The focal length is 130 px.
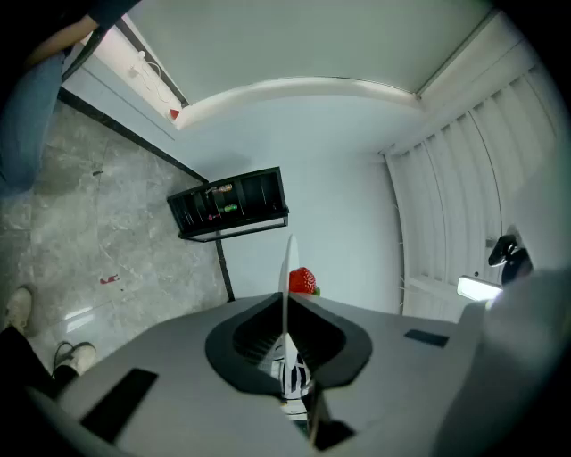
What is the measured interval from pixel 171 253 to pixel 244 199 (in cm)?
82.1

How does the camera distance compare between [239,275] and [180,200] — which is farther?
[239,275]

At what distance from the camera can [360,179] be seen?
177.6 centimetres

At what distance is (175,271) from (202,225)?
49.5cm

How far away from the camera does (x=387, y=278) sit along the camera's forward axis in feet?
5.888

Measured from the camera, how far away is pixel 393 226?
1.793m

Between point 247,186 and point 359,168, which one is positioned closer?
point 247,186

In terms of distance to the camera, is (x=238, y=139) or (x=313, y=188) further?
(x=313, y=188)

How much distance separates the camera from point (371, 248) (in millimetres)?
1781

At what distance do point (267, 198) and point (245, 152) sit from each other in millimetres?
578

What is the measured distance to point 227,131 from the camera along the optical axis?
0.921 metres

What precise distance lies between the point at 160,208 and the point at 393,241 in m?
2.942

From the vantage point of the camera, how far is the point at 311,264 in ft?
5.693

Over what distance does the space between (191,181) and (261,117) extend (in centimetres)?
111.4

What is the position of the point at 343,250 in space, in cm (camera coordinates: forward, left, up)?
(176.2, -80.6, -30.6)

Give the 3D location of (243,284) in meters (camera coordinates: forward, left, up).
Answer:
(1.680, 0.566, -0.750)

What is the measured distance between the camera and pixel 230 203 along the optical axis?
1230mm

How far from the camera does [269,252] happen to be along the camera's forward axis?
1.706 metres

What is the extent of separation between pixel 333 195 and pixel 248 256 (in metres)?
1.400

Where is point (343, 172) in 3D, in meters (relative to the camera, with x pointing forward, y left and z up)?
(1.767, -0.838, 0.800)

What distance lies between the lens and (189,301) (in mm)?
1041
